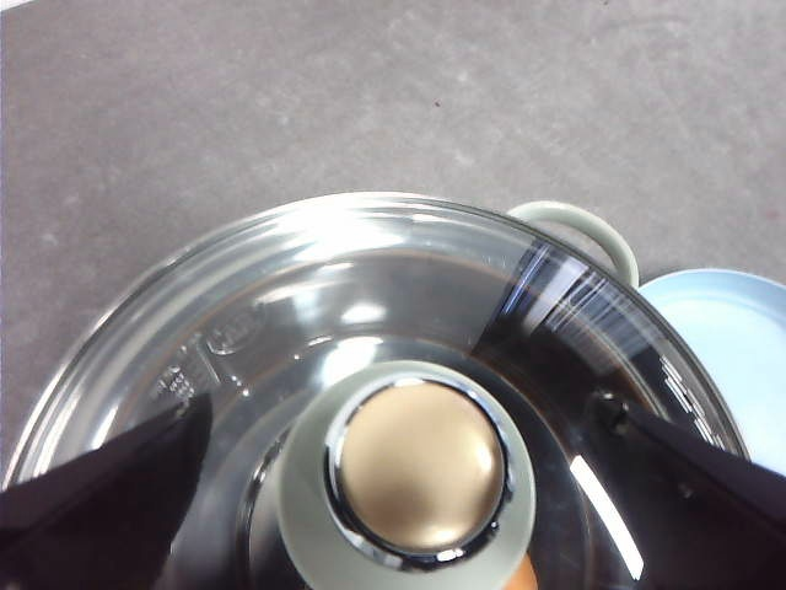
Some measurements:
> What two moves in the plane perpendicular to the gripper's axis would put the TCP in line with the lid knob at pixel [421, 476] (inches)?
right by 0.2 and down by 0.7
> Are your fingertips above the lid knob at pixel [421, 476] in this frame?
yes
